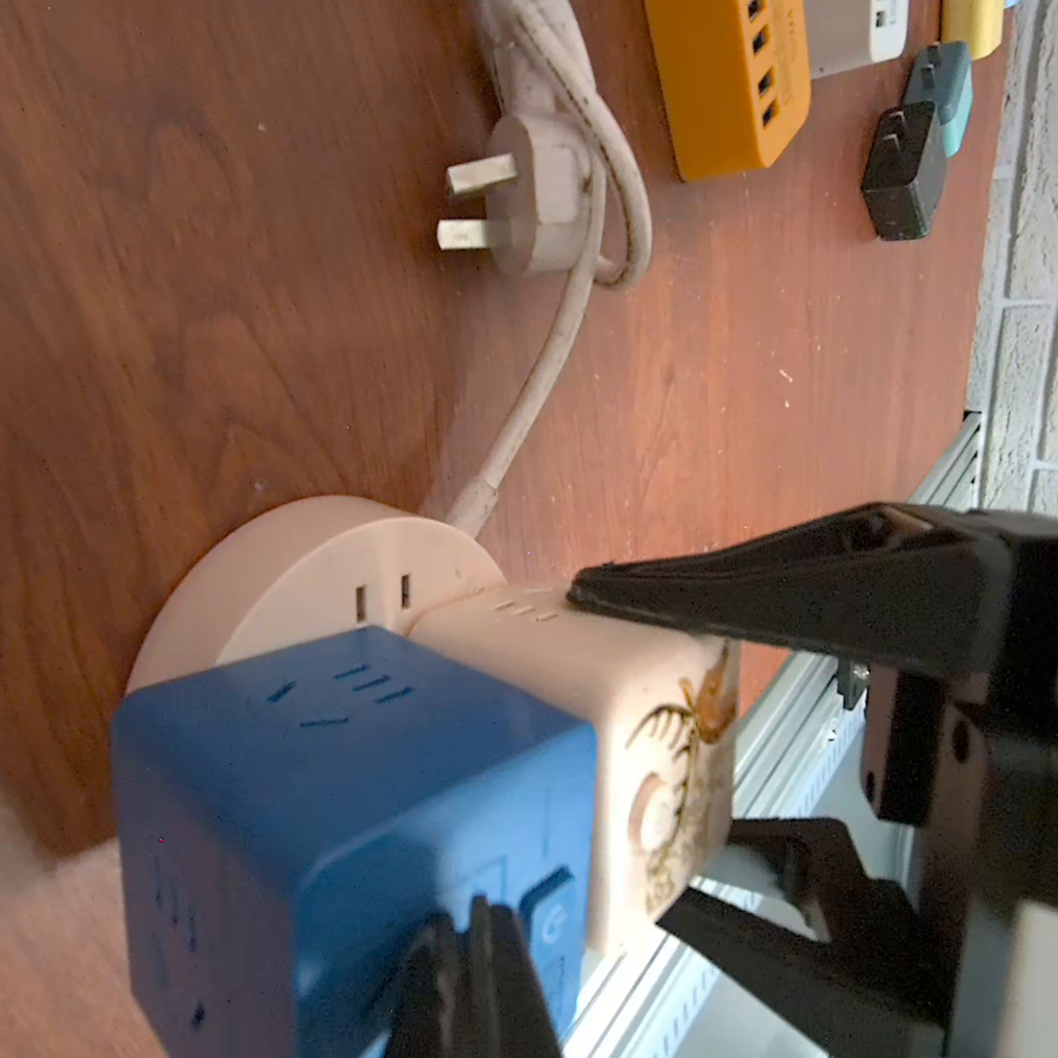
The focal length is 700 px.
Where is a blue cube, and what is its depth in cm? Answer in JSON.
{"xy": [344, 784], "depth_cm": 9.5}
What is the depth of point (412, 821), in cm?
8.8
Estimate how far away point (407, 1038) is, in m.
0.07
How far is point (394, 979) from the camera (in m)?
0.09
